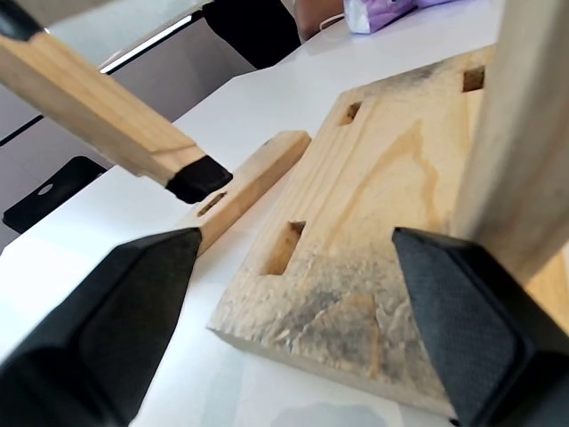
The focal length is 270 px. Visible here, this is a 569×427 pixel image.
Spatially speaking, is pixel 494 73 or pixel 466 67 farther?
pixel 466 67

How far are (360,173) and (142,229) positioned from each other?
0.256 meters

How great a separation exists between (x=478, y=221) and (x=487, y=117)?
28 mm

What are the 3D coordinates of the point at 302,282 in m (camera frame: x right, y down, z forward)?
(0.007, 0.025, 0.120)

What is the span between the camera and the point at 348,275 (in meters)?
0.112

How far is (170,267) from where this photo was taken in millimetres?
79

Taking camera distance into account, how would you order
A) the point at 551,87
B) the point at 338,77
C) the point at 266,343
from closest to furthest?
the point at 551,87
the point at 266,343
the point at 338,77

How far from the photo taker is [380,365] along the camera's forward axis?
85mm

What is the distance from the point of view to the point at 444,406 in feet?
0.246

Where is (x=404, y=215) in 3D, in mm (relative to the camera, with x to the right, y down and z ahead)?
(52, -5, 119)

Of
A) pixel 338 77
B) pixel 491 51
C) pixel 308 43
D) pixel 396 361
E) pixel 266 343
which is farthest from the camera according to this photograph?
pixel 308 43

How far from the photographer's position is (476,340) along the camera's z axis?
57mm

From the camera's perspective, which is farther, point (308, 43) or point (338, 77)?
point (308, 43)

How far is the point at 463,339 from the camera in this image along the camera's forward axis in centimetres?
6.1

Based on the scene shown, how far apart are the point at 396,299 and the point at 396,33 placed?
448 mm

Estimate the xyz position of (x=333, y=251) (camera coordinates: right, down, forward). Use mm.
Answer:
(21, 11, 124)

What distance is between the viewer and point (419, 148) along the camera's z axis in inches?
5.72

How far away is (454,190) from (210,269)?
0.157 m

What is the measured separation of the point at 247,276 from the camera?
0.139m

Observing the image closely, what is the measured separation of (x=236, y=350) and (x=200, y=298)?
5.2 cm

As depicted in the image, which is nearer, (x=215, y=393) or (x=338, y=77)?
(x=215, y=393)

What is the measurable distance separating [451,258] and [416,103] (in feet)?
0.472

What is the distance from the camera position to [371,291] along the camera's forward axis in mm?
103
